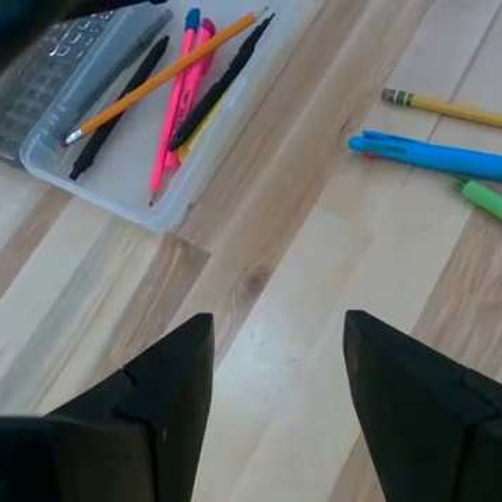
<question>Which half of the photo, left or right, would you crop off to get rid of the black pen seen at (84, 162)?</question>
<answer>left</answer>
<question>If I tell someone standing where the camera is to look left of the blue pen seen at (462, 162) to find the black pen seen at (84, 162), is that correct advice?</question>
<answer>yes</answer>
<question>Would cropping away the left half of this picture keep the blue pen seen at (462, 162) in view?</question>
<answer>yes</answer>
